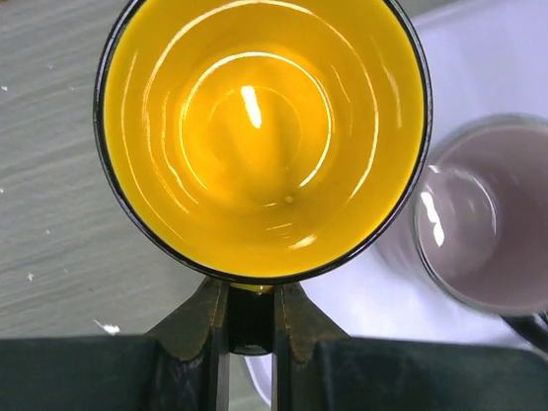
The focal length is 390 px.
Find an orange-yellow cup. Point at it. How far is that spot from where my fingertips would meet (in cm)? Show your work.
Where the fingertips would meet: at (248, 274), depth ≈ 14.9 cm
Orange-yellow cup: at (264, 120), depth ≈ 12.8 cm
Forward = object depth − fingertip depth = 12.8 − 14.9 = -2.1 cm
Right of the fingertips ≈ 0.6 cm
Down from the fingertips ≈ -5.4 cm
Straight-line distance = √(forward² + right² + down²) = √((-2.1)² + 0.6² + (-5.4)²) = 5.8 cm
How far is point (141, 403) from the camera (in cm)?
3.9
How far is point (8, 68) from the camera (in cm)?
27.2
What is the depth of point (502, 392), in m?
0.031
